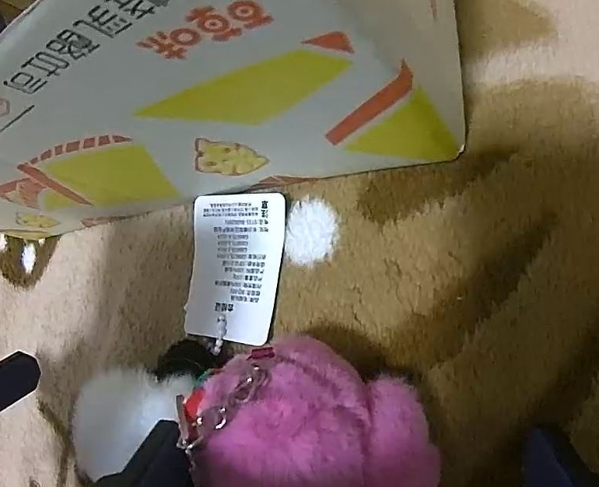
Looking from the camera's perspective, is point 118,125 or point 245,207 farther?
point 245,207

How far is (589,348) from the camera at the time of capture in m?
0.10

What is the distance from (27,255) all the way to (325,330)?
0.21 m

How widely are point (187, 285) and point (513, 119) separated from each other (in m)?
0.13

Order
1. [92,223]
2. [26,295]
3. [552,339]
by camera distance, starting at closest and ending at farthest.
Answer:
[552,339] → [92,223] → [26,295]

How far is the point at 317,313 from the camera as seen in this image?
0.482ft

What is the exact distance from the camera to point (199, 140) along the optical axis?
125 mm

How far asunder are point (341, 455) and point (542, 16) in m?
0.14

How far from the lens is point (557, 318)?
0.356ft

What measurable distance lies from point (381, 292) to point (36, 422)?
20.6cm

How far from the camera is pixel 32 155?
12.9 centimetres

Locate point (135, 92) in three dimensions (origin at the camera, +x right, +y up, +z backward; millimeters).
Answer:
(-37, 34, -99)

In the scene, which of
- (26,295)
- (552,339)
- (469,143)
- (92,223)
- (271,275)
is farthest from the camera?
(26,295)

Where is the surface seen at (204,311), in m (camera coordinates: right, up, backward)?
(-0.034, -0.024, -0.169)

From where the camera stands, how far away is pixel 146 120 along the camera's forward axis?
0.11 m

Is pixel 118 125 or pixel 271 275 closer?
pixel 118 125

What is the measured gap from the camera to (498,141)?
127mm

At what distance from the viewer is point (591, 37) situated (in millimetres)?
117

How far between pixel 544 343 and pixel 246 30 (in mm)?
100

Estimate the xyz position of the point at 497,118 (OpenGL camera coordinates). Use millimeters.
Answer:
(56, 38, -129)

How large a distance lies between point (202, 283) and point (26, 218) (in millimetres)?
102

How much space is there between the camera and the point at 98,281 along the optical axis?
0.21 meters

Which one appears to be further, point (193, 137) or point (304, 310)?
point (304, 310)
